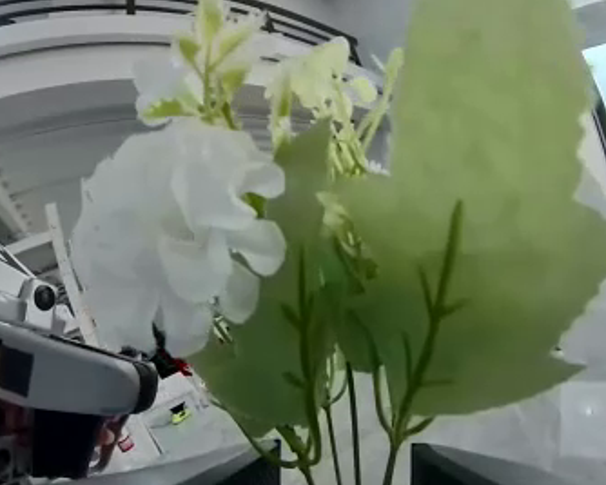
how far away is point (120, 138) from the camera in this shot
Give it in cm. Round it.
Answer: Depth: 231 cm.
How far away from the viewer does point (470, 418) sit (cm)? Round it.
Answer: About 25 cm from the camera.
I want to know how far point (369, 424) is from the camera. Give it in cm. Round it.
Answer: Close to 33 cm.
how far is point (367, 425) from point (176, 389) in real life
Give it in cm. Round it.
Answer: approx 205 cm
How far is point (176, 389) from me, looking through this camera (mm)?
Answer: Around 1851 mm.
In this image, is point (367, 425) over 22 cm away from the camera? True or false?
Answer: true
